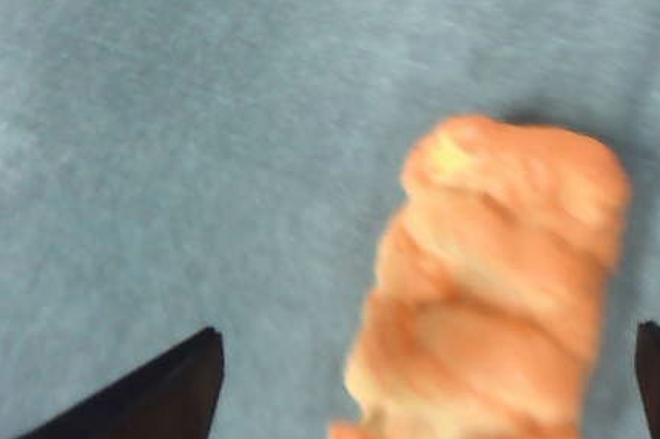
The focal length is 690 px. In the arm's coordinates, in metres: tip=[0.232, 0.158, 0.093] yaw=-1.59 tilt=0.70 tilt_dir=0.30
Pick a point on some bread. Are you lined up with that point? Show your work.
Bread: pixel (478, 345)
Going straight down, the gripper lands at: (466, 354)
Error right in the picture ≈ 0.002 m
Error up in the picture ≈ 0.002 m
Picture right, in the arm's axes = (cos(yaw), sin(yaw)) = (cos(-1.59), sin(-1.59)) = (-0.019, -1.000)
Picture up, in the arm's axes = (-sin(yaw), cos(yaw)) = (1.000, -0.019)
Move = error right · picture right + error up · picture up = 0.002 · (-0.019, -1.000) + 0.002 · (1.000, -0.019) = (0.002, -0.002) m
Target = tip + move = (0.232, 0.158) + (0.002, -0.002) = (0.234, 0.156) m
Length of the move = √(0.002² + (-0.002)²) = 0.003 m
Lined up (within 0.02 m)? 0.003 < 0.02, so yes
